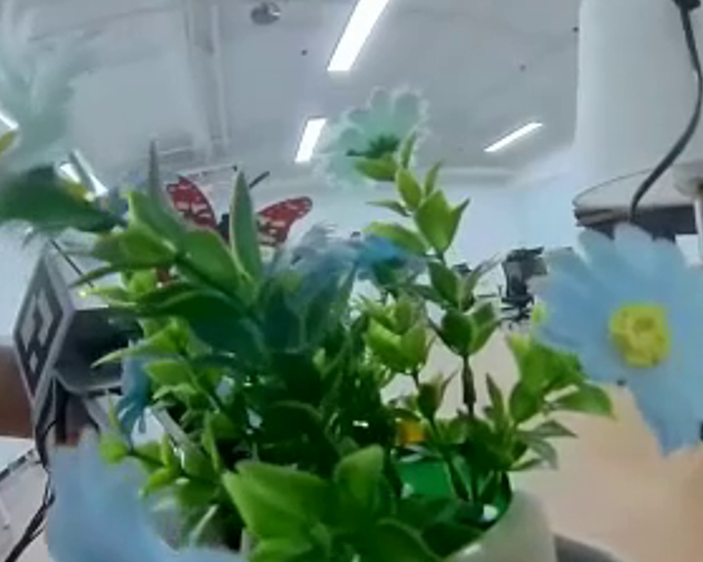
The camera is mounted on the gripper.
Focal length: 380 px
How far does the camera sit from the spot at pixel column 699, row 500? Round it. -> The estimated depth of the spot at pixel column 699, row 500 from the camera is 14 centimeters.
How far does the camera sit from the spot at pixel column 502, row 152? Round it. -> The estimated depth of the spot at pixel column 502, row 152 from the camera is 525 centimeters.
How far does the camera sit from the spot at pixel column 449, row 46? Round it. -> The estimated depth of the spot at pixel column 449, row 46 from the camera is 398 centimeters.
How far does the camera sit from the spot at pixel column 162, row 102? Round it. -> The estimated depth of the spot at pixel column 162, row 102 from the camera is 387 centimeters.
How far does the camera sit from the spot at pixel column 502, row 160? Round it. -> The estimated depth of the spot at pixel column 502, row 160 from the camera is 530 centimeters.
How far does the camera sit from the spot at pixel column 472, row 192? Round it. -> The estimated depth of the spot at pixel column 472, row 192 from the camera is 551 centimeters.
